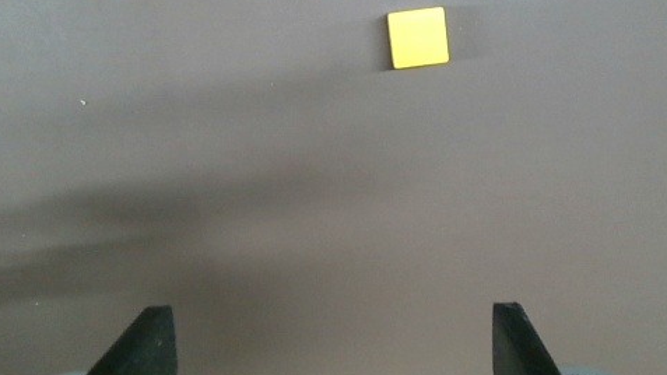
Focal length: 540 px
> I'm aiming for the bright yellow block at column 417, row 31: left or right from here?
I'd say right.
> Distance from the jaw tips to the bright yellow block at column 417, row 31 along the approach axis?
36.5 cm forward.
